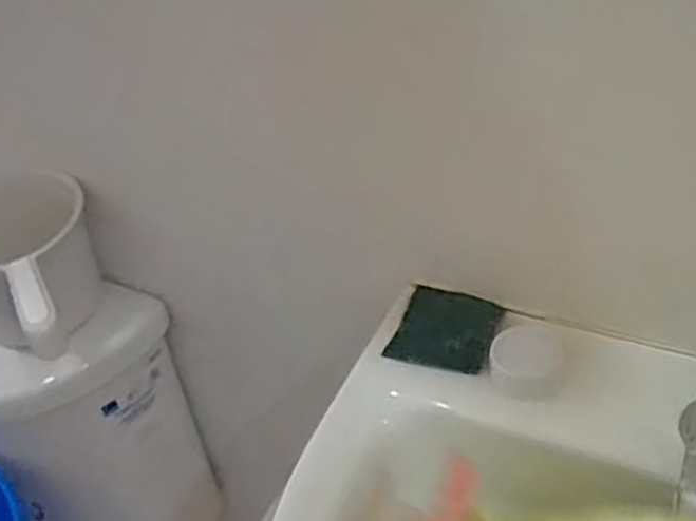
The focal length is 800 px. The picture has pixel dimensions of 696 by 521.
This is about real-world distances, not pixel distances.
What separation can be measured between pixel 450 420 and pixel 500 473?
47 millimetres

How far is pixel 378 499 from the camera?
0.520 m

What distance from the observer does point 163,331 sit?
0.816 meters

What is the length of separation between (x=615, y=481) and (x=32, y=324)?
416mm

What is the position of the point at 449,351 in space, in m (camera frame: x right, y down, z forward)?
(0.071, 0.064, 0.560)

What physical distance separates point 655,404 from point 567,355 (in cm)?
6.2

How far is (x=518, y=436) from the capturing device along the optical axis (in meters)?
0.524

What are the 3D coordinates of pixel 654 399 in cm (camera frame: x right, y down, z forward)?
(19.1, 8.7, 50.0)

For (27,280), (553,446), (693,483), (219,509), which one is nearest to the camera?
(693,483)

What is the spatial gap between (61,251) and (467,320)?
17.42 inches

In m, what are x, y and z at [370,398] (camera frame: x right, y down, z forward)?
(0.015, 0.094, 0.548)

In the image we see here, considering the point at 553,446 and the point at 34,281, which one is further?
the point at 34,281

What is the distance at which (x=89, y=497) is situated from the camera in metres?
0.892

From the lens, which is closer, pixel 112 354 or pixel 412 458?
pixel 412 458

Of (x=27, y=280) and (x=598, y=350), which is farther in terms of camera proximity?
(x=27, y=280)

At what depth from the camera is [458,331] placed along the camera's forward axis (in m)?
0.565

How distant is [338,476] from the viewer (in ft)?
1.707

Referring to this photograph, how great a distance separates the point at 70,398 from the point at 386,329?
0.359 meters

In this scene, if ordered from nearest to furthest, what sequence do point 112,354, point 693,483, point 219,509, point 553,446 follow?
point 693,483
point 553,446
point 112,354
point 219,509

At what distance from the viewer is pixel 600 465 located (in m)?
0.500

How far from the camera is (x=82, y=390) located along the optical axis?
0.776m

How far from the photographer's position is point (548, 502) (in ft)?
1.634

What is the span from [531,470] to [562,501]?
2.7cm
